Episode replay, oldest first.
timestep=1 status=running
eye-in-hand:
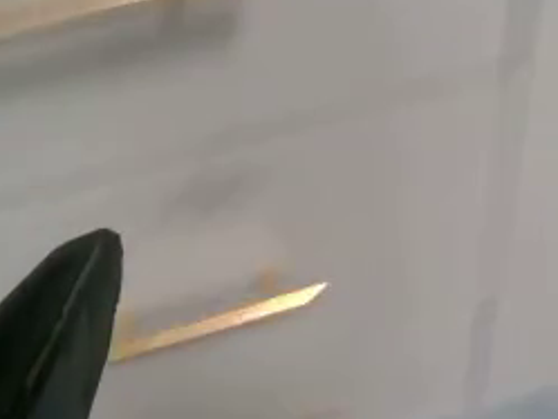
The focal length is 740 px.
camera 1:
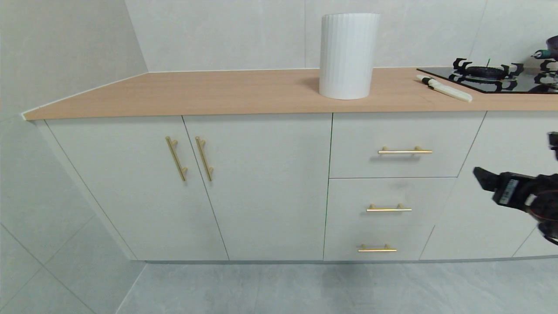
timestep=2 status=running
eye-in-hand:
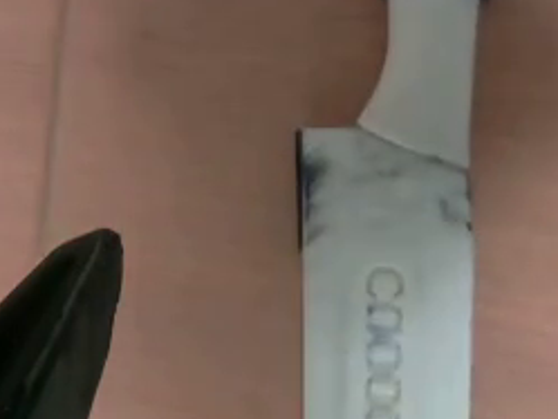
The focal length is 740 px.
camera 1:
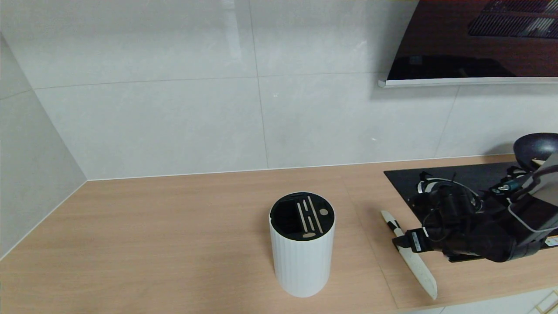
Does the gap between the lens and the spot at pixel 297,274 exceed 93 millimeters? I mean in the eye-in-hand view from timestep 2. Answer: yes
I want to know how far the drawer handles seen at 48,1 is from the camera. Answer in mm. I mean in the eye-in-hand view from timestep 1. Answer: 302
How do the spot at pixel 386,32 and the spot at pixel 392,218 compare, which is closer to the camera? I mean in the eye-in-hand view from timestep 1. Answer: spot at pixel 386,32
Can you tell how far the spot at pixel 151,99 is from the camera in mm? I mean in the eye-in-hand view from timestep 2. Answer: 220
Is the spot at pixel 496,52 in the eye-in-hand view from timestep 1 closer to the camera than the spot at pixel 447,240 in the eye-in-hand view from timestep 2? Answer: no
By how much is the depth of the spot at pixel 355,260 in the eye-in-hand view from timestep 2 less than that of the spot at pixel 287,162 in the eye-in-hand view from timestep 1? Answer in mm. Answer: 198
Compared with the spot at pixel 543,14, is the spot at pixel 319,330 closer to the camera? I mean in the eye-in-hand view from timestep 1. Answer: no
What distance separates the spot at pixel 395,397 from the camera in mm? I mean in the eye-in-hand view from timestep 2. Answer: 191
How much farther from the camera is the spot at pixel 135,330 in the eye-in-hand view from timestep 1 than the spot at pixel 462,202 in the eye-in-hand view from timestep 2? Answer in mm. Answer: 266
